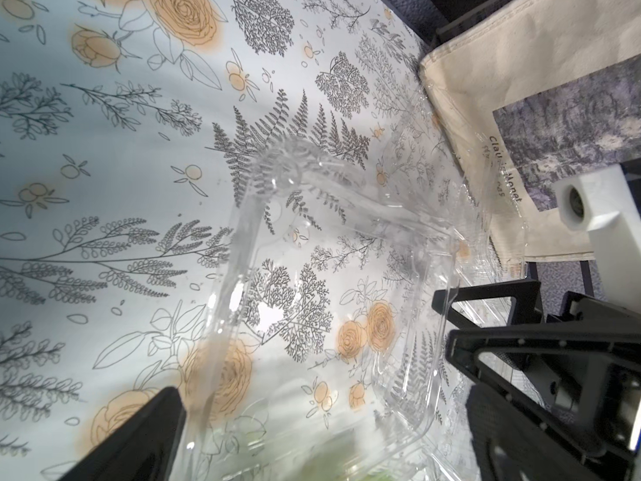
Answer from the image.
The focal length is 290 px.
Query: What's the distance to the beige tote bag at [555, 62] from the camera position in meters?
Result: It's 0.301 meters away.
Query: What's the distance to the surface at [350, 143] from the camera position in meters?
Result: It's 0.258 meters away.
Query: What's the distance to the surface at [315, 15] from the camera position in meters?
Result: It's 0.245 meters away.
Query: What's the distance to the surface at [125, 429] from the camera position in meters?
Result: It's 0.074 meters away.
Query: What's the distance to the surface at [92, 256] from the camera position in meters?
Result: It's 0.127 meters away.
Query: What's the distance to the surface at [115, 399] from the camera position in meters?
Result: It's 0.128 meters away.
